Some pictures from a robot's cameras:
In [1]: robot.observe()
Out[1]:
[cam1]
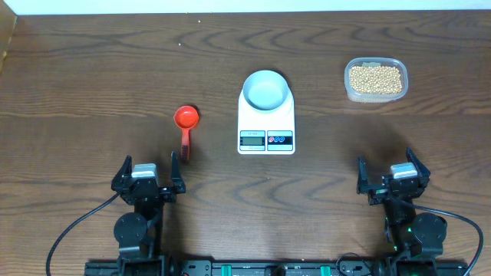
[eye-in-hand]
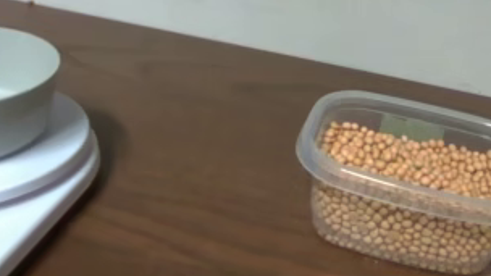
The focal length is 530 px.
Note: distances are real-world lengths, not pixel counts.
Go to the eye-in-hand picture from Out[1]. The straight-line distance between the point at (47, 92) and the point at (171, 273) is one hundred thirty-five millimetres.
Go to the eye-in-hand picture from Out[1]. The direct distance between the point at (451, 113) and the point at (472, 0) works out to two hundred twenty-five millimetres.
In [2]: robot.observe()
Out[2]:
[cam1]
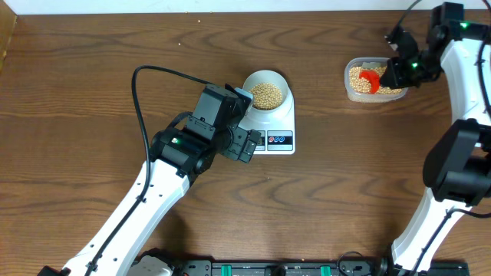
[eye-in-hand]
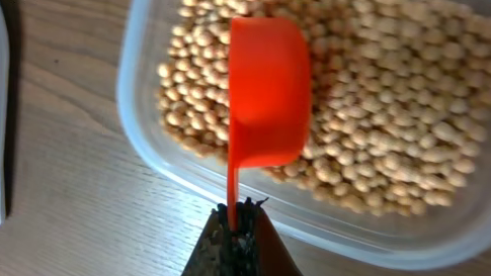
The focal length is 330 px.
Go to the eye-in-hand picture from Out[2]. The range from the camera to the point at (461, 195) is one hundred thirty-three millimetres.
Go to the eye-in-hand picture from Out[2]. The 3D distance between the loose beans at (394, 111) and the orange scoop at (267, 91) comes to sixty-two millimetres.
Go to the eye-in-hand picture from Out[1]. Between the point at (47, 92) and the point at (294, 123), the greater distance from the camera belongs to the point at (294, 123).
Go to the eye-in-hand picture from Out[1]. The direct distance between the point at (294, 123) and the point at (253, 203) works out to one hundred twenty-five millimetres.
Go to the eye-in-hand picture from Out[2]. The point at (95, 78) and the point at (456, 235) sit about two hundred twenty-four millimetres from each other.
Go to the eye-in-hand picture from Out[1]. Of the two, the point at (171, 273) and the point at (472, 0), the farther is the point at (472, 0).
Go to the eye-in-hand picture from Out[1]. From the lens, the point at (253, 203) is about three hundred seventy-nine millimetres away.
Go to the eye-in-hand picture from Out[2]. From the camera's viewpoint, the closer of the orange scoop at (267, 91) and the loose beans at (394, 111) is the orange scoop.
